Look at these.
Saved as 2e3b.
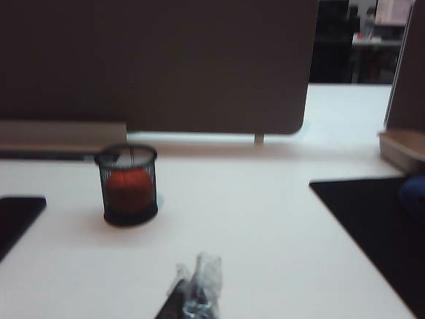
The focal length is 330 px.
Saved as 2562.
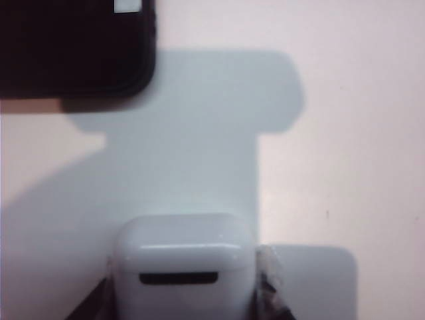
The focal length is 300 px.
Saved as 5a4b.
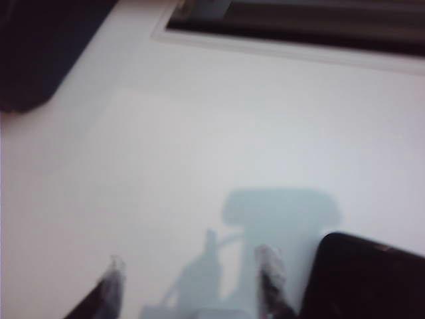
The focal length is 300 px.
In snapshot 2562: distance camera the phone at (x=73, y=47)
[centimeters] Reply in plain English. The camera is 9.5 centimeters from the phone at (x=73, y=47).
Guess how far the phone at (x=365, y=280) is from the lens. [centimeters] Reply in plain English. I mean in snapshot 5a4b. The phone at (x=365, y=280) sits about 19.1 centimeters away.
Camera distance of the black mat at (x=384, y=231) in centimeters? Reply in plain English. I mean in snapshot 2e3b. I'd estimate 49.7 centimeters.
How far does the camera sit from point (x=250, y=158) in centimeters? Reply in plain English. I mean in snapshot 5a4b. Estimated at 26.1 centimeters.
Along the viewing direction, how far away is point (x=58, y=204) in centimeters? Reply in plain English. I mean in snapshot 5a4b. The depth is 29.5 centimeters.
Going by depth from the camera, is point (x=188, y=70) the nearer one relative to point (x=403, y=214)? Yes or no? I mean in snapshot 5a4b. no
